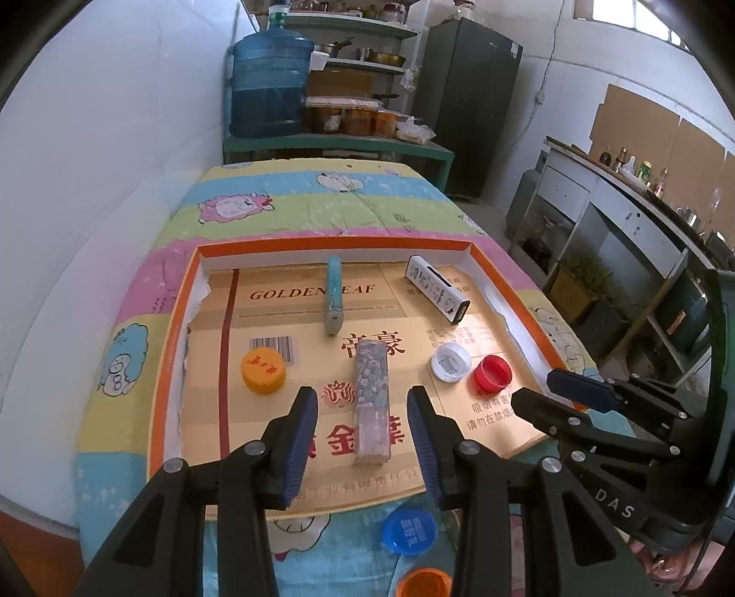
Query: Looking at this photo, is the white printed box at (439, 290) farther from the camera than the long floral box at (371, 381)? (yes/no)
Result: yes
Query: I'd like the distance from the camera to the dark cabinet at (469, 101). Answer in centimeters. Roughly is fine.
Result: about 141 centimeters
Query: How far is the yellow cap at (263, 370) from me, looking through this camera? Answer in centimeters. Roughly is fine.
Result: about 17 centimeters
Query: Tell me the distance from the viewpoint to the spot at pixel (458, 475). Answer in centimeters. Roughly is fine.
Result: about 7 centimeters
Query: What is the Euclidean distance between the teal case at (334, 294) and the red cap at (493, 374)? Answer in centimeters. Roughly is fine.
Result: about 14 centimeters
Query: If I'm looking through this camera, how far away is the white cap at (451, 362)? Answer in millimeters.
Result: about 205 millimeters
